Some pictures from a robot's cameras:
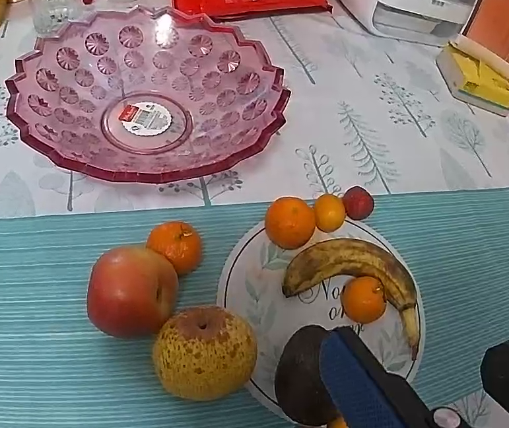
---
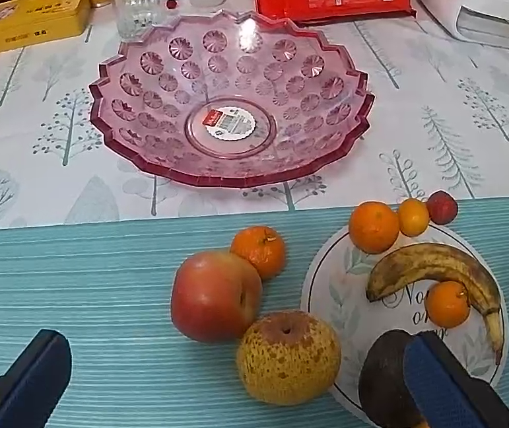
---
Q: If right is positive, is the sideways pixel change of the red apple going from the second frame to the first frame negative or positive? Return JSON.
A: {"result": "negative"}
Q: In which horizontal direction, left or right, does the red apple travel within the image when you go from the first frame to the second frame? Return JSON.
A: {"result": "right"}
